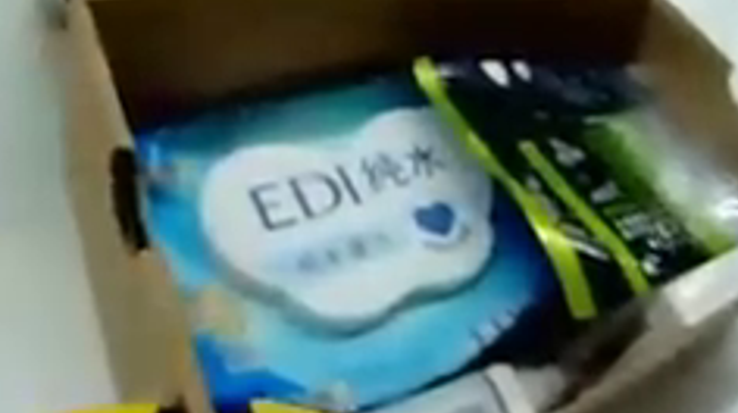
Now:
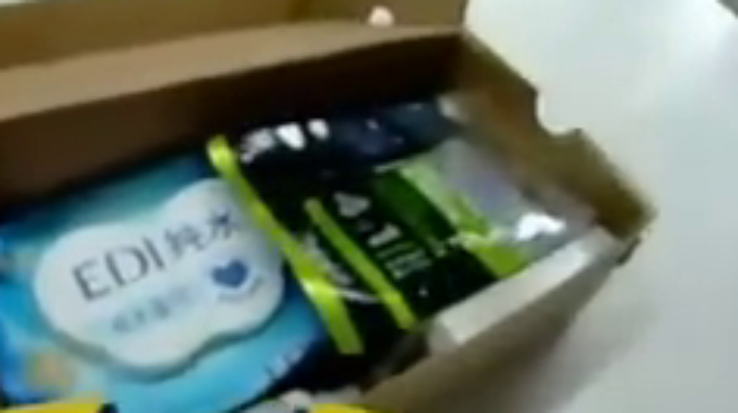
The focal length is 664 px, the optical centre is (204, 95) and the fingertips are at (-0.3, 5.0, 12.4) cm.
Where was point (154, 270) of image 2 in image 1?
[349, 203]
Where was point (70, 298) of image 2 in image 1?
[245, 227]
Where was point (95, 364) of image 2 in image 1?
[270, 309]
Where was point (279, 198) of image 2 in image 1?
[492, 135]
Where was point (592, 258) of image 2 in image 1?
out of view
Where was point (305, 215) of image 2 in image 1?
[522, 157]
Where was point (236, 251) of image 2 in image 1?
[440, 193]
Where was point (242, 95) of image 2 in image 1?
[443, 18]
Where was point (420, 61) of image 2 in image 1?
[610, 19]
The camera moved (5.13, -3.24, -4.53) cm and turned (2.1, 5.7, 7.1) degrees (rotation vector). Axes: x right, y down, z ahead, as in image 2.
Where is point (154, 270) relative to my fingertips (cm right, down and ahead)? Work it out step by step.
Same point in image 1: (349, 203)
Lens distortion: small
With the camera's turn undone = (349, 203) rotated by (-2.1, -5.7, -7.1) degrees = (295, 211)
Disparity in x = 295 - 154 = 141 px
Pixels from centre = 295 - 204 = 91 px
Depth = (focal length * move right - pixels from centre * move ahead) / disparity = (664 * 5.13 - 91 * (-4.53)) / 141 = (3406.32 - (-412.23)) / 141 = 3818.55 / 141 = 27.1 cm
Right of the camera ≈ -2.1 cm
Down from the camera ≈ 7.3 cm
From the fingertips = (right, down, depth) - fingertips = (-2.1, 7.3, 27.1) - (-0.3, 5.0, 12.4) = (-1.8, 2.3, 14.7) cm
If I closed now, would that point be between the fingertips? no
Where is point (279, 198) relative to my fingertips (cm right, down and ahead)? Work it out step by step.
Same point in image 1: (492, 135)
Lens distortion: too large to triangulate
Depth by eye ≈ 27.8 cm
Right of the camera = (x - centre x) * depth / focal length = (279 - 204) * 27.8 / 664 = 3.1 cm
Down from the camera = (y - centre y) * depth / focal length = (198 - 95) * 27.8 / 664 = 4.3 cm
From the fingertips = (right, down, depth) - fingertips = (3.1, 4.3, 27.8) - (-0.3, 5.0, 12.4) = (3.4, -0.7, 15.4) cm
If I closed now, would that point be between the fingertips? no
